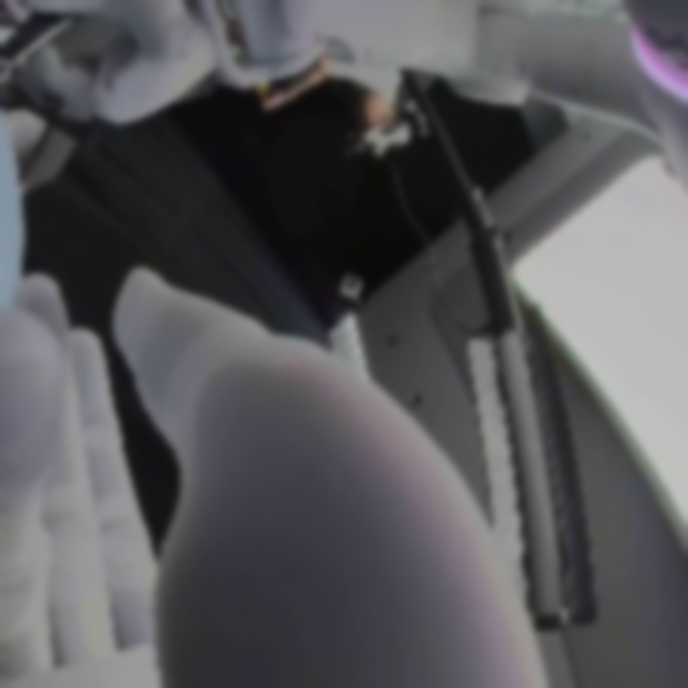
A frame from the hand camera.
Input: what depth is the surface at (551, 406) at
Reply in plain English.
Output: Roughly 2.0 feet.
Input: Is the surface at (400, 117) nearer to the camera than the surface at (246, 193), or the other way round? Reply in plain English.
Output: The nearer one is the surface at (400, 117).
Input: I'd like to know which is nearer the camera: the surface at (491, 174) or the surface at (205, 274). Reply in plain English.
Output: It looks like the surface at (205, 274) is nearer.
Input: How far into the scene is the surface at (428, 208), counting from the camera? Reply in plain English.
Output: Roughly 10.0 feet from the viewpoint.
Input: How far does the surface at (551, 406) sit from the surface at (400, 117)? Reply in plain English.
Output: About 5.7 feet.
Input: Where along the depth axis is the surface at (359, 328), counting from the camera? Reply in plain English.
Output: Roughly 9.8 feet from the viewpoint.
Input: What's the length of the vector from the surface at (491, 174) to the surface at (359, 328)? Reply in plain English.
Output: It's about 4.4 feet.
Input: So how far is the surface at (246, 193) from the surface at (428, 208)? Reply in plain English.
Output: Close to 4.1 feet.
